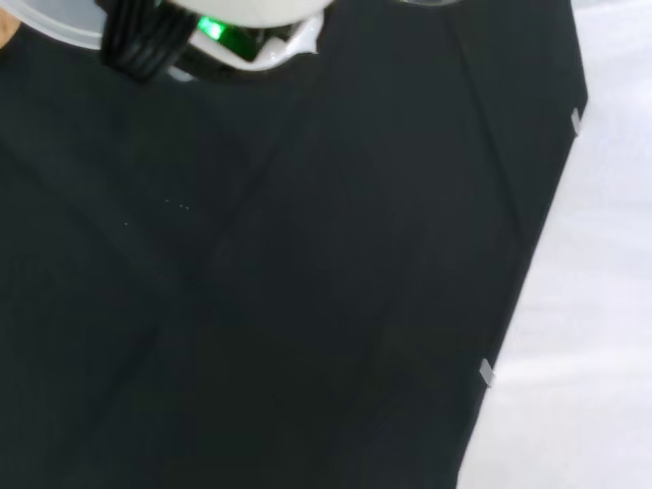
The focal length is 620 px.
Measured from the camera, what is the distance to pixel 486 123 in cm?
72.2

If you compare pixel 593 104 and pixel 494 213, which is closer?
pixel 494 213

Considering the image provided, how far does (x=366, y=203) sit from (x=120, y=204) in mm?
243

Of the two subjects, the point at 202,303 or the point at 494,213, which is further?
the point at 494,213

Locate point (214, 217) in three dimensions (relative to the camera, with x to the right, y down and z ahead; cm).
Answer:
(-7.3, -1.8, 39.7)

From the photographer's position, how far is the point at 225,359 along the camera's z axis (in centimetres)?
41.6

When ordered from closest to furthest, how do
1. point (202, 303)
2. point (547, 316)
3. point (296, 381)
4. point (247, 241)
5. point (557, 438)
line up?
point (202, 303) → point (247, 241) → point (296, 381) → point (557, 438) → point (547, 316)

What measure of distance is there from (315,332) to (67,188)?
23.5 cm

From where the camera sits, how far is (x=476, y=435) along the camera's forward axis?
763 mm

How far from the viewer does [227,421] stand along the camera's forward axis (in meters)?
0.423

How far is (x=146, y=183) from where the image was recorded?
1.162 ft

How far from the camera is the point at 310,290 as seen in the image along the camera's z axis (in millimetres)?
483

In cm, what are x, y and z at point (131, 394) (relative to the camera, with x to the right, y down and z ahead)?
(-11.3, 8.6, 35.8)

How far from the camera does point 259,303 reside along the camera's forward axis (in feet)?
1.435

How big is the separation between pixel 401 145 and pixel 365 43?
0.102 meters

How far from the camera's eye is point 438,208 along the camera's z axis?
64.4 centimetres

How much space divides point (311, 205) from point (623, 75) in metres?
0.716

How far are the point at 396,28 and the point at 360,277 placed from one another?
223 millimetres

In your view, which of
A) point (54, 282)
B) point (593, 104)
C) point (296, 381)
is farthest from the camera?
point (593, 104)

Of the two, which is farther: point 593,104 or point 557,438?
point 593,104

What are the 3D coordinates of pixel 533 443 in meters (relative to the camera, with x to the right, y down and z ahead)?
(0.237, 0.231, 0.730)

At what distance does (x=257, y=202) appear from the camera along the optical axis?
0.428 meters
